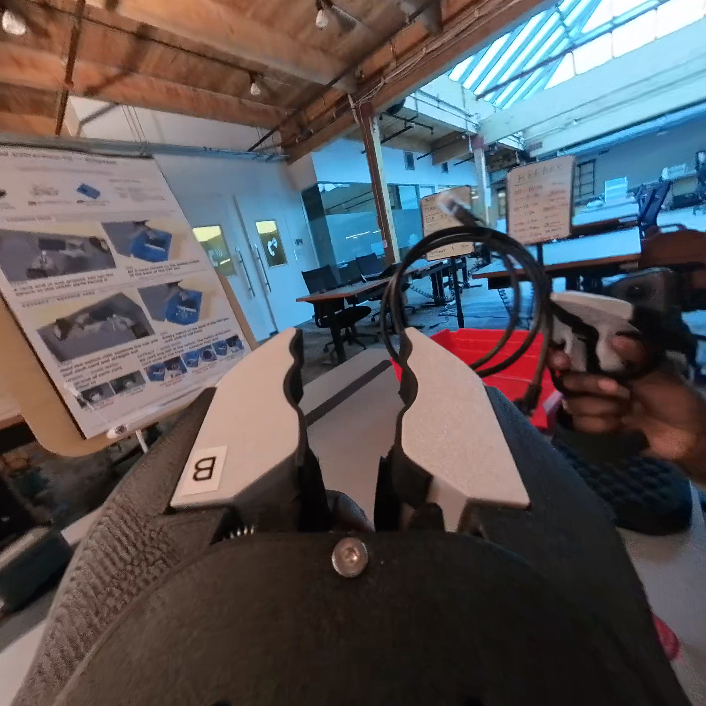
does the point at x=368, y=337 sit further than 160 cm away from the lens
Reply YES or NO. YES
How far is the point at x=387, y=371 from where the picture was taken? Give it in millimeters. about 825 mm
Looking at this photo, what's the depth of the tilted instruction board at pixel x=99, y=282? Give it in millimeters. about 460 mm
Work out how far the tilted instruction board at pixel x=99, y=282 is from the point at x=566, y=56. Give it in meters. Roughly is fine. about 7.29 m
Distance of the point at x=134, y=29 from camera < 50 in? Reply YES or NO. NO
